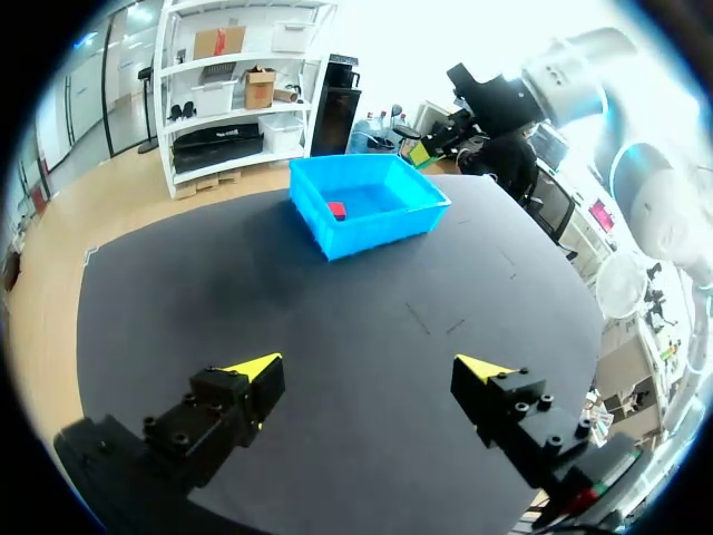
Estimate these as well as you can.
Operator: how much further back is the spot at (413, 247) compared to the spot at (372, 428)
Robot: about 7.0 inches
Operator: Depth check: which is nearer the camera, the spot at (246, 175) or the spot at (445, 95)?
Robot: the spot at (246, 175)
Operator: is the camera less than 10 inches away from the spot at (497, 230)
Return a boolean.
Robot: false
